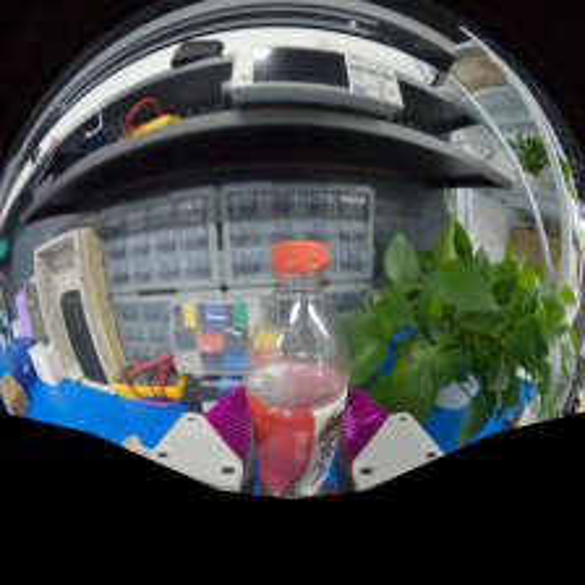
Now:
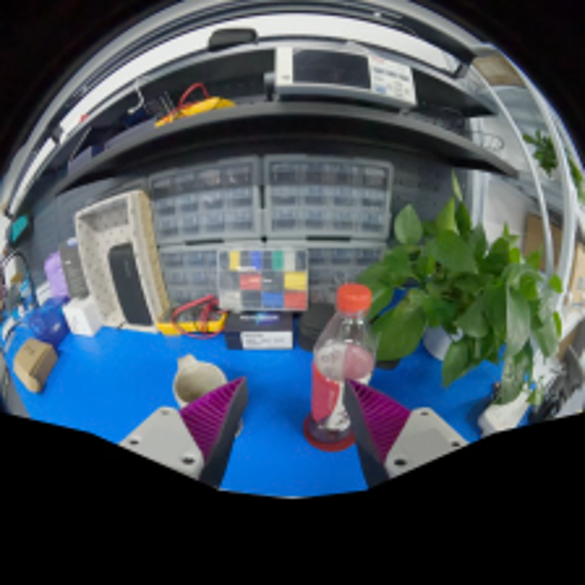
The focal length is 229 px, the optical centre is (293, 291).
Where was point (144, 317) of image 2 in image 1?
[100, 375]
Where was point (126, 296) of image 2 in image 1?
[81, 350]
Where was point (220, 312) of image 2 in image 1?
[179, 375]
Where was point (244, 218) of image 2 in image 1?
[199, 263]
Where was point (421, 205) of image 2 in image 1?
[404, 235]
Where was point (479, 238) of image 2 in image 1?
[482, 265]
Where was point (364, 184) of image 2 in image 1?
[341, 214]
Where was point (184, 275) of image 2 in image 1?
[139, 330]
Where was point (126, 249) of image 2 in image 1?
[75, 297]
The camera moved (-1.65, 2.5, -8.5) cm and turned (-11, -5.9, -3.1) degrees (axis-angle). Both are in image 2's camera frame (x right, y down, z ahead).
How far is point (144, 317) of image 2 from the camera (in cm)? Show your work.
Match in image 1: (100, 375)
Lens distortion: too large to triangulate
Depth by eye ~ 47.9 cm
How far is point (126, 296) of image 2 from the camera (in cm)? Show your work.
Match in image 1: (81, 350)
Lens distortion: too large to triangulate
Depth by eye ~ 45.0 cm
